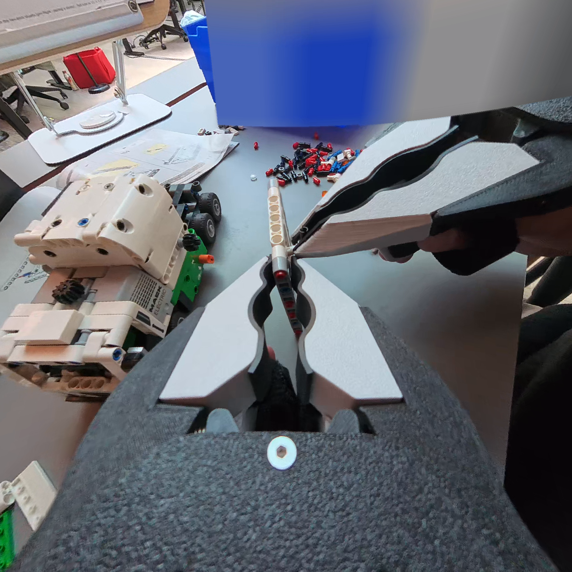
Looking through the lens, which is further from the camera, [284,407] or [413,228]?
[284,407]

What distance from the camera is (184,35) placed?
11.934 feet

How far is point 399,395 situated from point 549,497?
0.22m

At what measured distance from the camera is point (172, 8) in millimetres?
3533

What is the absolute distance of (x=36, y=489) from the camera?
14.6cm

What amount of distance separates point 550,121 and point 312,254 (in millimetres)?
105

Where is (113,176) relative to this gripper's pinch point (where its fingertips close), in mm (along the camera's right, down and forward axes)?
(-112, -56, 3)

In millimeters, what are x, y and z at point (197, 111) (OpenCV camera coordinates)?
(-161, -318, 438)

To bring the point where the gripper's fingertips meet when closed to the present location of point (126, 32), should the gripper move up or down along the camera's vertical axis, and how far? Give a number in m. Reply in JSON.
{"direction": "up", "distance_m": 0.339}

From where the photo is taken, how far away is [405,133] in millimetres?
124

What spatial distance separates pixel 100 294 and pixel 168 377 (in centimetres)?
9.7

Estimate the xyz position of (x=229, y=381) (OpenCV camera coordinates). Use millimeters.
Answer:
(-16, 27, 68)

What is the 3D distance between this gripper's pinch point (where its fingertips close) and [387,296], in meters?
0.10

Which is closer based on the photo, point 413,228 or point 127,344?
point 413,228

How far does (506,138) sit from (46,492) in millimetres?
315

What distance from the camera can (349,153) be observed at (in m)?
0.31

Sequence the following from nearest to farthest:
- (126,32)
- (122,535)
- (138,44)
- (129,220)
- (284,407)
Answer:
(122,535)
(129,220)
(284,407)
(126,32)
(138,44)

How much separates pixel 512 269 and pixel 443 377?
0.12 m

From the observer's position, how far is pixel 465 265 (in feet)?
0.42

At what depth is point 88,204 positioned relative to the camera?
0.14 m

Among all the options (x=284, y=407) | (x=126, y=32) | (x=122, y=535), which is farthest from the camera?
(x=126, y=32)

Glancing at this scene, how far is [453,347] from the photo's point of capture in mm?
173

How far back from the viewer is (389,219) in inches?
4.17

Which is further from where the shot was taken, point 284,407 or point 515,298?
point 515,298

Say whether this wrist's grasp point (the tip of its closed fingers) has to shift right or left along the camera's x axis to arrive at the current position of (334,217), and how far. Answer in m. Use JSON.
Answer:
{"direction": "right", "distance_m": 0.024}

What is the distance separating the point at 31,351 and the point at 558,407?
1.181ft

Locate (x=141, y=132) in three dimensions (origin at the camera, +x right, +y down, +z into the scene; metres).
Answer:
(-0.248, -0.263, 0.412)
